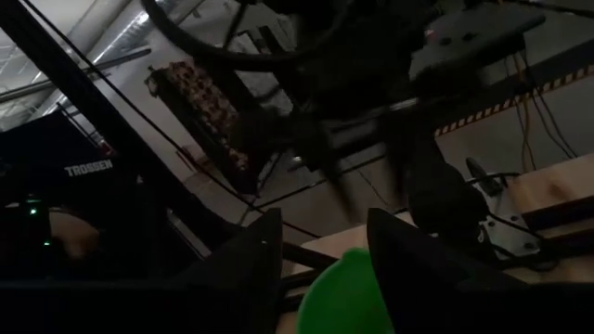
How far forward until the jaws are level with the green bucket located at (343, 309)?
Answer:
224 millimeters
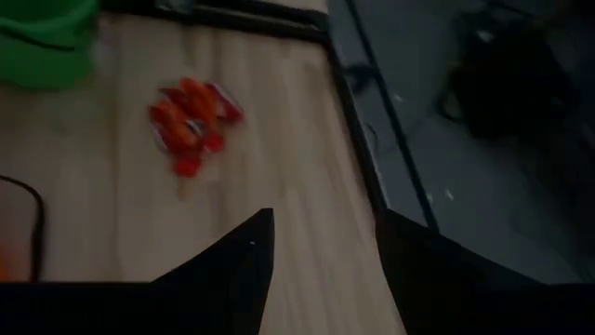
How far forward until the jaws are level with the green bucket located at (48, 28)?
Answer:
232 millimeters
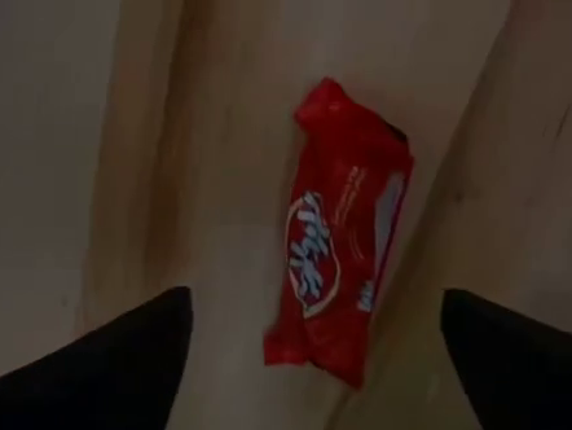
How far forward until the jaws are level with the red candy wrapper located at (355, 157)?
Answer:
9 millimeters
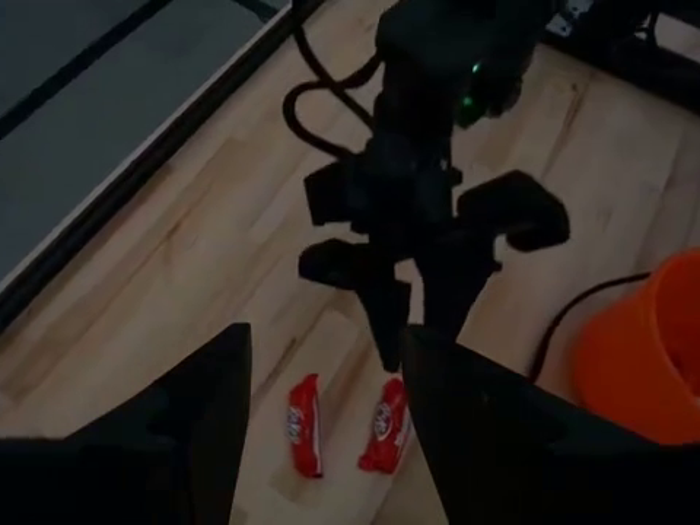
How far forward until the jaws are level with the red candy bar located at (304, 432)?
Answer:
264 millimeters
